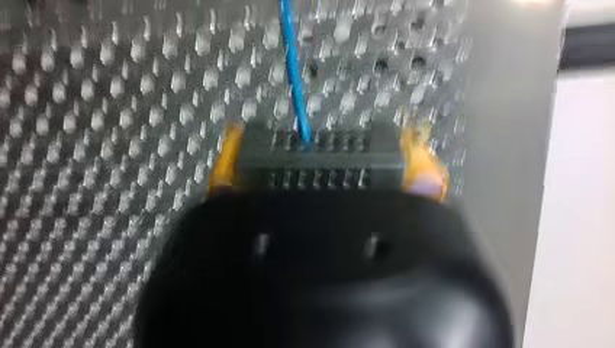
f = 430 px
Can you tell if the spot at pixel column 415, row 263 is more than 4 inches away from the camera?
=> No.
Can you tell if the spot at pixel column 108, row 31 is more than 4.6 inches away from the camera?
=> Yes.
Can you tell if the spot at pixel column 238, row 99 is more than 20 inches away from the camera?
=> No.
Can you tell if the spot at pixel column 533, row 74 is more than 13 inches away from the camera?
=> No.
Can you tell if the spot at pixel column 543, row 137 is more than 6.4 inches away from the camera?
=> Yes.
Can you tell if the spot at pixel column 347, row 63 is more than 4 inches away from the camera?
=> Yes.
